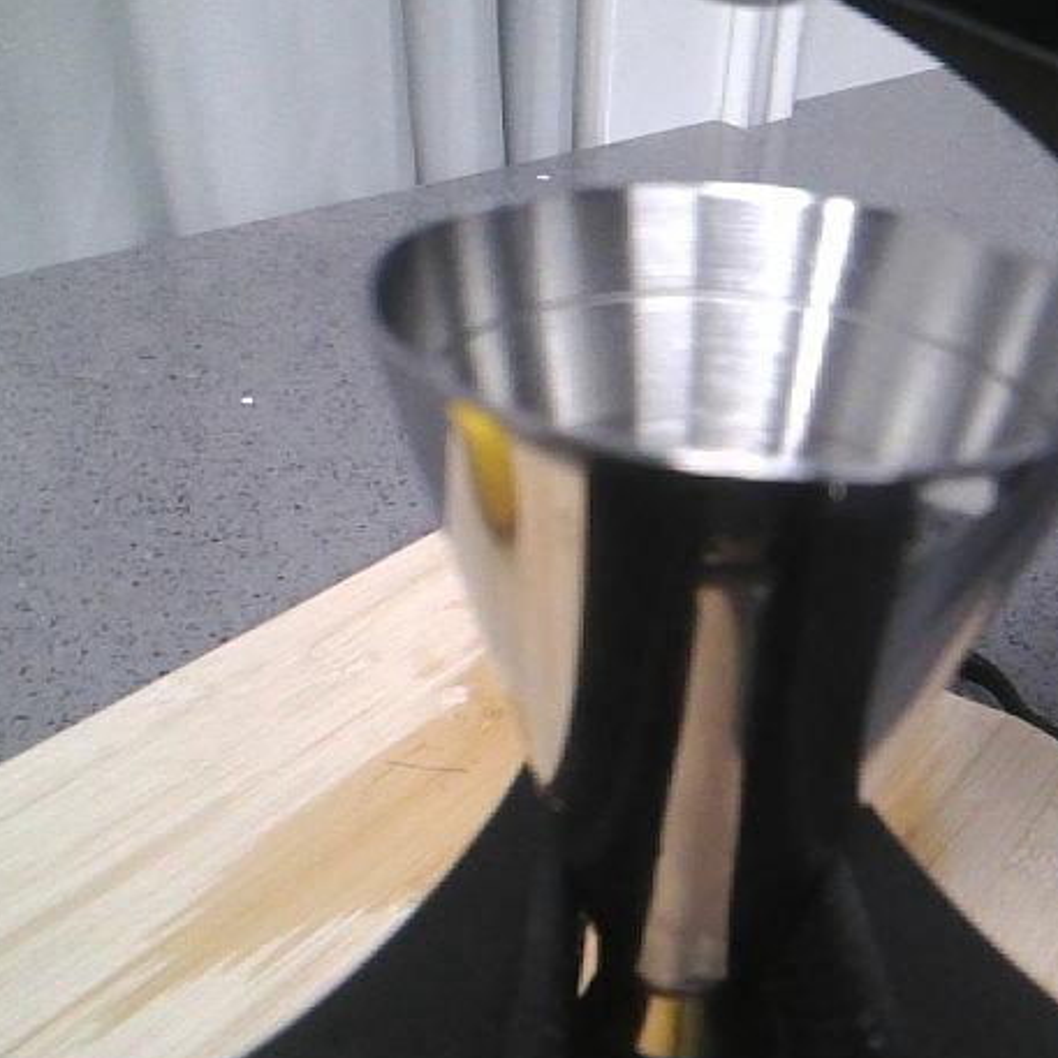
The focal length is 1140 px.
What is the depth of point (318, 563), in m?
0.382
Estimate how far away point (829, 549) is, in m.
0.058
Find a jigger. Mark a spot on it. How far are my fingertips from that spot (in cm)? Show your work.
Where the fingertips would meet: pixel (682, 814), depth: about 11.6 cm
Jigger: pixel (748, 438), depth: about 10.8 cm
Forward = object depth - fingertip depth = 10.8 - 11.6 = -0.8 cm
Right of the fingertips: about 0.6 cm
Down from the fingertips: about -3.8 cm
Total distance = sqrt(forward^2 + right^2 + down^2) = sqrt((-0.8)^2 + 0.6^2 + (-3.8)^2) = 3.9 cm
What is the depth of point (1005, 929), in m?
0.267
